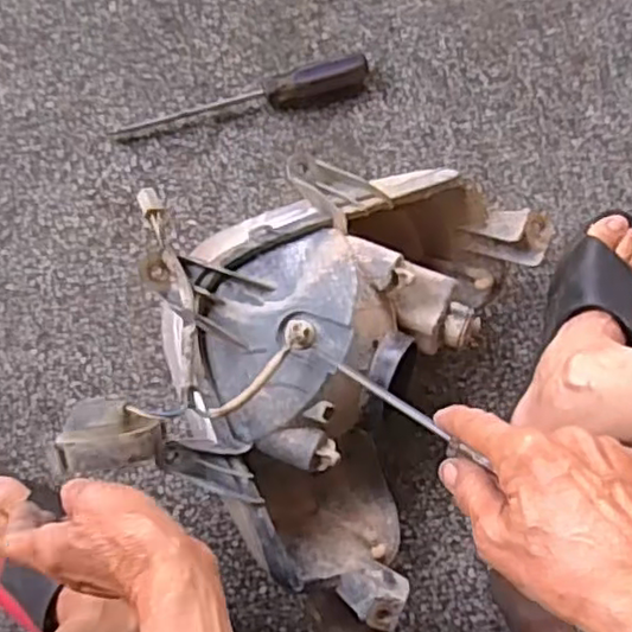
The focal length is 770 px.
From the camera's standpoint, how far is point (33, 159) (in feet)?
2.17

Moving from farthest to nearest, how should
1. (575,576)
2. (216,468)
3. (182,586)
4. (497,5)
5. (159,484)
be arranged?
(497,5), (159,484), (216,468), (182,586), (575,576)

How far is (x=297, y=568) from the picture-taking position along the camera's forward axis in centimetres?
54.4

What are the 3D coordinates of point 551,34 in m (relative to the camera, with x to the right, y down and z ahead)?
(0.219, -0.260, 0.711)

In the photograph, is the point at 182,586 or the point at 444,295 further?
the point at 444,295

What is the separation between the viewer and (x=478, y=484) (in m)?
0.37

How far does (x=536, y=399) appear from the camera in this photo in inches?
23.04

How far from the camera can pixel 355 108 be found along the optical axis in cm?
68.9

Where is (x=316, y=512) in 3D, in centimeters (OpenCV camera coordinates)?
(0.0, 15.6, 60.9)

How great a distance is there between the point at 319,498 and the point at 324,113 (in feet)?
1.10

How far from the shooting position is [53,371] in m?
0.64

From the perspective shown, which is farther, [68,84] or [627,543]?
[68,84]

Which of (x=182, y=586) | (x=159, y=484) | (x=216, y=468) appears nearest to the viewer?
(x=182, y=586)

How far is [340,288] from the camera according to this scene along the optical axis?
539 mm

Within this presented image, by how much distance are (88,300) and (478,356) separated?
34.1 centimetres

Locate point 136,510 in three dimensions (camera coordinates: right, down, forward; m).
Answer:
(-0.094, 0.102, 0.403)

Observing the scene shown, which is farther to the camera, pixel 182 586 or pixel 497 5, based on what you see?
pixel 497 5

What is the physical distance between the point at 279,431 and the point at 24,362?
0.25 m

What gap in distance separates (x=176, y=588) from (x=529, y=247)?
38.4 centimetres

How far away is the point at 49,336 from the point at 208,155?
20.6 cm

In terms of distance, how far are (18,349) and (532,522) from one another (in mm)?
472

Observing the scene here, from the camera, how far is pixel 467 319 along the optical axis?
0.58 m

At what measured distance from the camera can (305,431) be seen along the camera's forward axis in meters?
0.53
